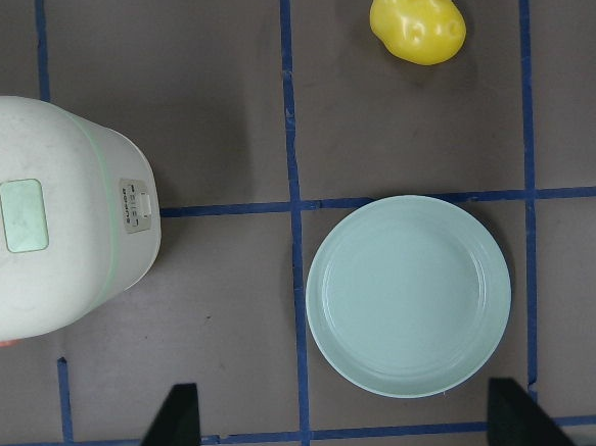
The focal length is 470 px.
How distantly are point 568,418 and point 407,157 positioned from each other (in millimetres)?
324

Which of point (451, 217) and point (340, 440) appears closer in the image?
point (451, 217)

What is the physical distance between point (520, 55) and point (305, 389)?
404mm

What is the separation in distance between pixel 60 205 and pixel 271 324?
0.823 ft

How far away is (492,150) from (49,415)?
532 mm

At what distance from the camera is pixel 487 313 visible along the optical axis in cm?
47.3

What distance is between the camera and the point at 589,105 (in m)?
0.467

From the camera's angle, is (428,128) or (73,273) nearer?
(73,273)

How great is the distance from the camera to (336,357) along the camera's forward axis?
47.2cm

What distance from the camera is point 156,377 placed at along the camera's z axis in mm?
494

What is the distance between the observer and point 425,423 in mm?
492

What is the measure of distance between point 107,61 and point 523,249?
461 mm

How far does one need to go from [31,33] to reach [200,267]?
289mm

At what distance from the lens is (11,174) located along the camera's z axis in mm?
296

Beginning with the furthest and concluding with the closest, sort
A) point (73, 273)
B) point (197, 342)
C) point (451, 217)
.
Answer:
point (197, 342)
point (451, 217)
point (73, 273)

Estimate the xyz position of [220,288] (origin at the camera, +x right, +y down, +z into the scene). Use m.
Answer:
(-0.079, 0.067, 0.486)

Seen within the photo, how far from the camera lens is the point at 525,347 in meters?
0.485

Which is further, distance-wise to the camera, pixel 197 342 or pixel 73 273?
pixel 197 342

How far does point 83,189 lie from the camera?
30.9cm

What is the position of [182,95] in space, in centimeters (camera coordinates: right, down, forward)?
(-11.5, -12.8, 47.3)

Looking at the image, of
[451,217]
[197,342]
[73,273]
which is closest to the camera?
[73,273]

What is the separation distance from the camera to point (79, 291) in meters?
0.320

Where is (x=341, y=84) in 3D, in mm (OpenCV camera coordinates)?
(44, -139, 469)
